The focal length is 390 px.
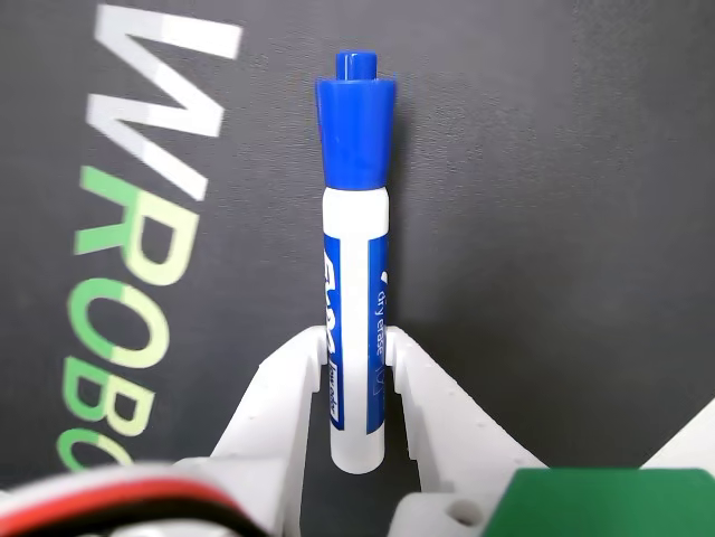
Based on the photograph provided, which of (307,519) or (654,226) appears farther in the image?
(307,519)

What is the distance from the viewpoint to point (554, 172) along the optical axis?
10.0 cm

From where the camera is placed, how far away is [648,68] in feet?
0.289

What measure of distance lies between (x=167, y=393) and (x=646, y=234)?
0.168 m

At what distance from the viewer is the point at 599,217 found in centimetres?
10.1

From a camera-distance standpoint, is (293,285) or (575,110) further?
(293,285)

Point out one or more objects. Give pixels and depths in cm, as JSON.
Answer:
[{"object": "blue marker", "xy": [355, 257], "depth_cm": 9.6}]

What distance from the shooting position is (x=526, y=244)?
0.107m

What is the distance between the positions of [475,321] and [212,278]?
8.6cm

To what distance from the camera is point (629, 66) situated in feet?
0.291

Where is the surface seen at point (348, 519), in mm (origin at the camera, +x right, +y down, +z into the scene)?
(-3, 99, 158)

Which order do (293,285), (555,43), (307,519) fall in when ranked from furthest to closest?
(307,519) → (293,285) → (555,43)

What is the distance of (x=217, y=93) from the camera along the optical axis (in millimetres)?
108

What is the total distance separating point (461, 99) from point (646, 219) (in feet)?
0.185

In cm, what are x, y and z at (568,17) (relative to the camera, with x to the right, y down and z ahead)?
(4.8, -5.8, 8.8)

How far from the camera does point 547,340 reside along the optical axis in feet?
0.379

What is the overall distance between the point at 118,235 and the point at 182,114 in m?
0.048

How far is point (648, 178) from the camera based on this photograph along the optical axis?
0.096 meters
